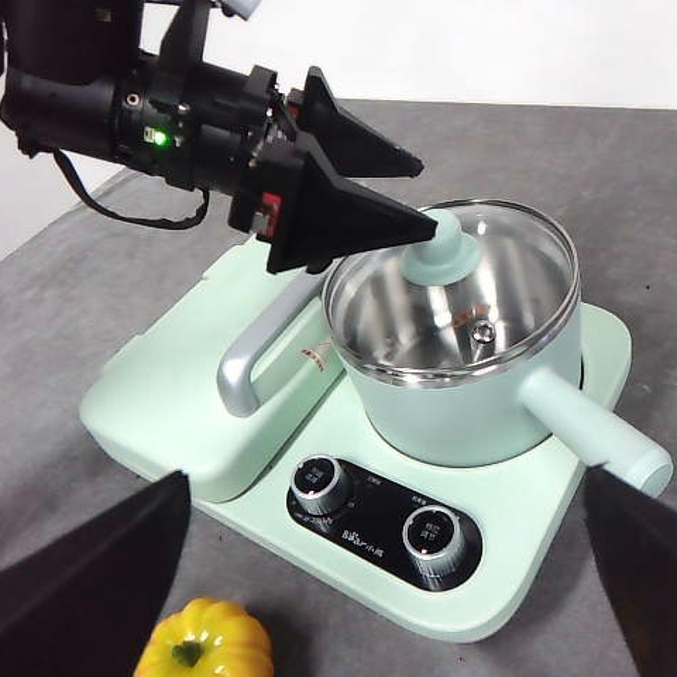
The photo shows the yellow pumpkin, relative to the lid, on the left.
Along the image's vertical axis, the lid is displaced from the yellow pumpkin in this direction: up.
